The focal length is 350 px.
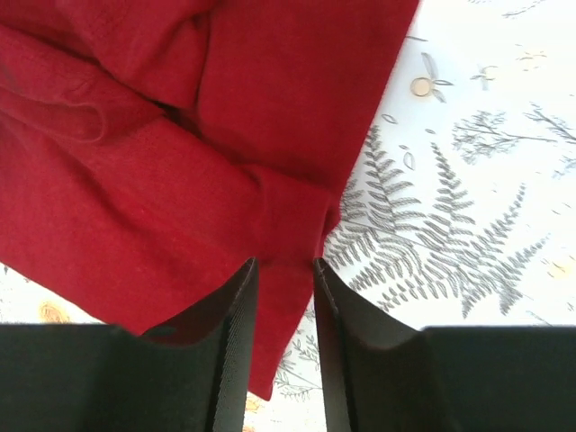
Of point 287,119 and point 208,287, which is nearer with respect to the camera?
point 287,119

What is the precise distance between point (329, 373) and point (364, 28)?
5.41 inches

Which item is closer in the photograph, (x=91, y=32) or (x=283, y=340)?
(x=91, y=32)

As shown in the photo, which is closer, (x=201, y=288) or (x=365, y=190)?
(x=365, y=190)

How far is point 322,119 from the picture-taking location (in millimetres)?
168

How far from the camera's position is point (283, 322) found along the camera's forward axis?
0.21 meters

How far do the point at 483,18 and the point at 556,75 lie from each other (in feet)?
0.12

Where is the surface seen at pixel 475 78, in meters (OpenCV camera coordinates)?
(0.080, -0.060, 0.149)

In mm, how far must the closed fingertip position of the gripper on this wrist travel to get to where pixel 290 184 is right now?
39

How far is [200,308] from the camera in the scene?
0.09m

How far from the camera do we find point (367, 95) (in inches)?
6.33

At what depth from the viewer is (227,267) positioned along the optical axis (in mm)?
203

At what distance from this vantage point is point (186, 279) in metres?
0.21

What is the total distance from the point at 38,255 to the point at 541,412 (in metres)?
0.27

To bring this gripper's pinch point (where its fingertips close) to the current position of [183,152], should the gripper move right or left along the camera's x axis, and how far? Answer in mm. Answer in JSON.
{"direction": "left", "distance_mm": 48}

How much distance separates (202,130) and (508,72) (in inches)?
5.54

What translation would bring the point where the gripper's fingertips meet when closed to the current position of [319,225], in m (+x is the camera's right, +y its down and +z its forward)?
(0.016, -0.017, 0.019)

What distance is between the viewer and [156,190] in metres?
0.17

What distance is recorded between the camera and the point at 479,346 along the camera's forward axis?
0.03 meters

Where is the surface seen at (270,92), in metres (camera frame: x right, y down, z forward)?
(-0.008, -0.061, 0.168)

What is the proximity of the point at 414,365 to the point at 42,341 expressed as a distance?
0.124 feet

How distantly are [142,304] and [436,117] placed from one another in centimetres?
19.3

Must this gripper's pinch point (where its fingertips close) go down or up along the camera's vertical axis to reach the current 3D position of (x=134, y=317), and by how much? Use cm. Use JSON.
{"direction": "down", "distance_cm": 4.2}

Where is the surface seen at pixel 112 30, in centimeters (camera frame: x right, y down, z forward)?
(-7.8, -8.4, 15.5)

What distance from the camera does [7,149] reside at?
0.679 feet
